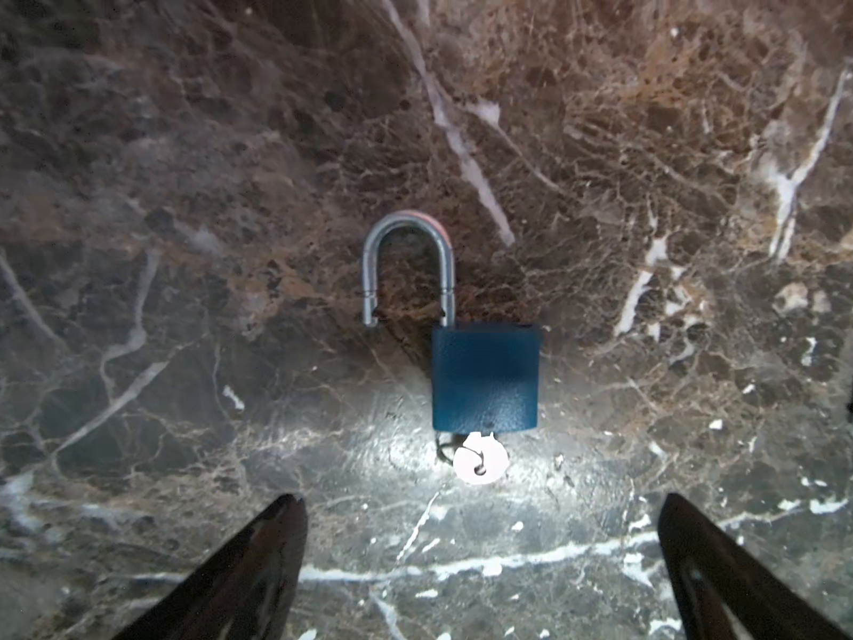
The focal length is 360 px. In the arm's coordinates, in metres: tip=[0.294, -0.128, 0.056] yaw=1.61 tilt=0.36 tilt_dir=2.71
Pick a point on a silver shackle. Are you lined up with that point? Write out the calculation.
Silver shackle: pixel (403, 218)
Going straight down, the gripper lands at: (457, 437)
Error right in the picture ≈ -0.018 m
Error up in the picture ≈ 0.075 m
Picture right, in the arm's axes = (cos(yaw), sin(yaw)) = (cos(1.61), sin(1.61)) = (-0.039, 0.999)
Picture up, in the arm's axes = (-sin(yaw), cos(yaw)) = (-0.999, -0.039)
Move = error right * picture right + error up * picture up = -0.018 * (-0.039, 0.999) + 0.075 * (-0.999, -0.039) = (-0.074, -0.021) m
Target = tip + move = (0.294, -0.128) + (-0.074, -0.021) = (0.220, -0.149) m
Length of the move = sqrt((-0.074)^2 + (-0.021)^2) = 0.077 m
Lined up (within 0.02 m)? 0.077 >= 0.02, so no
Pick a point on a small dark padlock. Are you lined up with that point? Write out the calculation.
Small dark padlock: pixel (485, 376)
Going straight down, the gripper lands at: (457, 437)
Error right in the picture ≈ 0.008 m
Error up in the picture ≈ 0.025 m
Picture right, in the arm's axes = (cos(yaw), sin(yaw)) = (cos(1.61), sin(1.61)) = (-0.039, 0.999)
Picture up, in the arm's axes = (-sin(yaw), cos(yaw)) = (-0.999, -0.039)
Move = error right * picture right + error up * picture up = 0.008 * (-0.039, 0.999) + 0.025 * (-0.999, -0.039) = (-0.025, 0.007) m
Target = tip + move = (0.294, -0.128) + (-0.025, 0.007) = (0.269, -0.121) m
Length of the move = sqrt((-0.025)^2 + 0.007^2) = 0.026 m
Lined up (within 0.02 m)? 0.026 >= 0.02, so no
